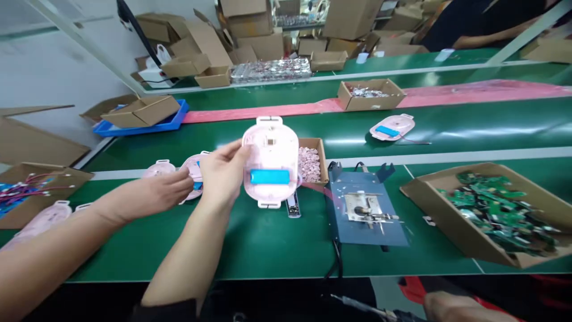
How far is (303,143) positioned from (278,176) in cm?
24.6

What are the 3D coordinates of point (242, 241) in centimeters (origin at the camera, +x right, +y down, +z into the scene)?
(-8.8, 25.2, 33.4)

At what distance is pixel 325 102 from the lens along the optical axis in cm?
61.9

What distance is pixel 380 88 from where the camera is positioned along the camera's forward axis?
0.615m

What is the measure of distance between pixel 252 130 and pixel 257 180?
0.369ft

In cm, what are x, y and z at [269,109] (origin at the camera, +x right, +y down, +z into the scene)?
(-4.1, -29.6, 60.1)

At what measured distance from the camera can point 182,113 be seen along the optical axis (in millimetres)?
622

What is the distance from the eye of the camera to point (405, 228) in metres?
0.313

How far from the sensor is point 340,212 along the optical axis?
0.275m

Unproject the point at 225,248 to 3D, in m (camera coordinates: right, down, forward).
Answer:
(-0.130, 0.278, 0.338)

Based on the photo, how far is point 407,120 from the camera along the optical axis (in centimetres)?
49.6

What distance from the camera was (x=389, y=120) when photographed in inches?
20.39

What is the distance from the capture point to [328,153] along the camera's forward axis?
148.4cm

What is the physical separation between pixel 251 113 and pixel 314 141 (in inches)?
13.58

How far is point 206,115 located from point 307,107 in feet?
1.448

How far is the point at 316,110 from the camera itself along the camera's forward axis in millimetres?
599
